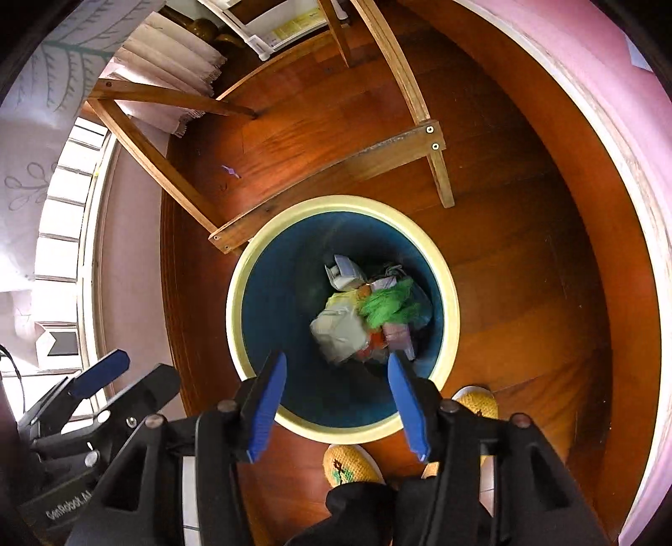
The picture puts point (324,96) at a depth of 0.527 m.
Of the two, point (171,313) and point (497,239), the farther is point (171,313).
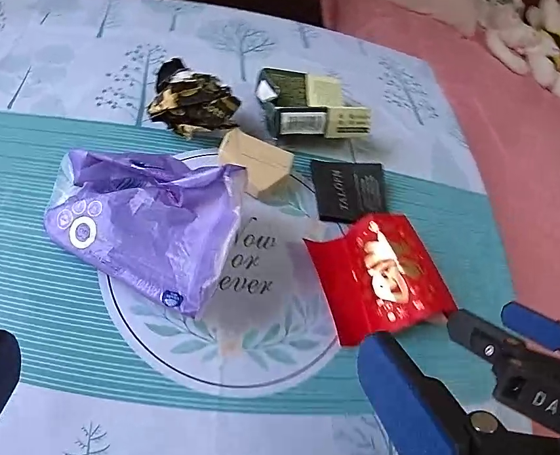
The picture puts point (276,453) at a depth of 0.238 m.
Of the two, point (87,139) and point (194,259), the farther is point (87,139).
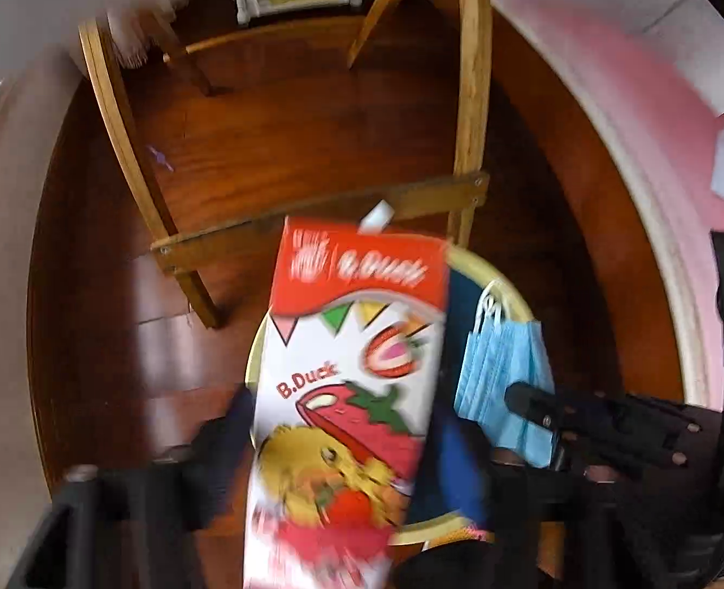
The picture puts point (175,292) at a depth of 0.463 m.
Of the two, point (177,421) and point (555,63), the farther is point (177,421).
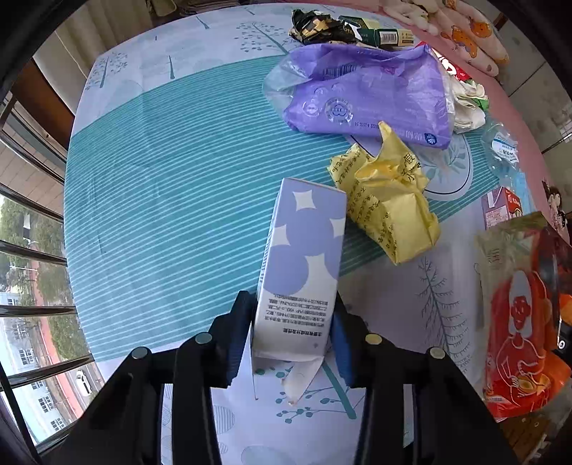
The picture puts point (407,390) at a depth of 0.123 m.
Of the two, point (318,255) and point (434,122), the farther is point (434,122).
